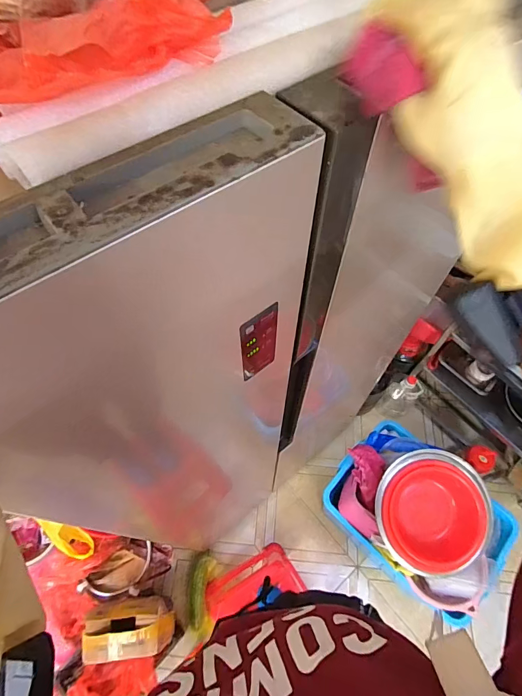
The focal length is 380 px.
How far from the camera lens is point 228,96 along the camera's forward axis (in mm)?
299

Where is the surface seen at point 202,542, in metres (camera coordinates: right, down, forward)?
(-0.262, 0.875, 1.687)

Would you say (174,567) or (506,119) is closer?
(506,119)

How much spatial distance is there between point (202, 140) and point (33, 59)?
116mm

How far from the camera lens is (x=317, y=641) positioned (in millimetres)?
254

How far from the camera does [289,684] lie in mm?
239

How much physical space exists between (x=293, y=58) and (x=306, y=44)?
0.062 ft

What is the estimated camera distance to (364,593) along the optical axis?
1.72 metres

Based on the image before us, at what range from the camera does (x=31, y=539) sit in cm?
167.0

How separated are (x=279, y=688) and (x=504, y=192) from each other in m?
0.35

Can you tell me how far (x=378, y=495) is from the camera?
4.397 ft

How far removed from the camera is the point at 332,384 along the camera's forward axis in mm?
1597

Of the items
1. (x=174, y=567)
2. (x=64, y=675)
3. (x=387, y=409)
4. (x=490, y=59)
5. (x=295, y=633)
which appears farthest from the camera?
(x=387, y=409)

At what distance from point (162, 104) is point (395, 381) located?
6.047 ft

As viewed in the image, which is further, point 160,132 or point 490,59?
point 160,132

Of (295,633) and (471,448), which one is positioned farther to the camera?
(471,448)

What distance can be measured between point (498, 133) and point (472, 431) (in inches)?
78.81

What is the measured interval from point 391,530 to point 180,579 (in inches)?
38.33

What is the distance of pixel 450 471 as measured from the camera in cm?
138.5

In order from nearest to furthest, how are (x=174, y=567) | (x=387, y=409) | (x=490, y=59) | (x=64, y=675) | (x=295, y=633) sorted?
(x=490, y=59) < (x=295, y=633) < (x=64, y=675) < (x=174, y=567) < (x=387, y=409)

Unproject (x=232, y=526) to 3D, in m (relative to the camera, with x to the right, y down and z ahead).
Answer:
(-0.134, 0.836, 1.755)

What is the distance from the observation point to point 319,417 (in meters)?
1.72

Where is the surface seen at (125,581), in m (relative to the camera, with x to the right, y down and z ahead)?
(-0.560, 0.964, 1.551)
